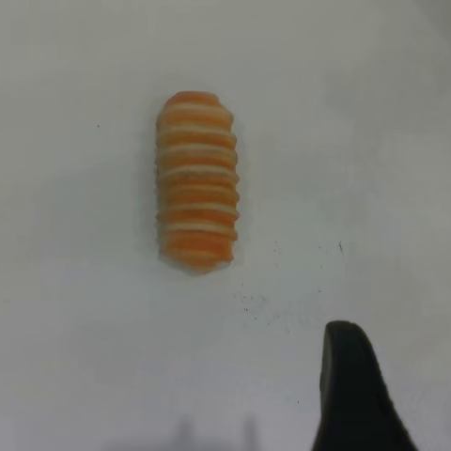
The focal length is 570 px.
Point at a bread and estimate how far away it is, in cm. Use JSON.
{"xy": [197, 180], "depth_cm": 40.1}
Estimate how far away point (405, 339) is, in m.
0.42
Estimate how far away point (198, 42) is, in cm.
50.0
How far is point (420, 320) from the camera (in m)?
0.43
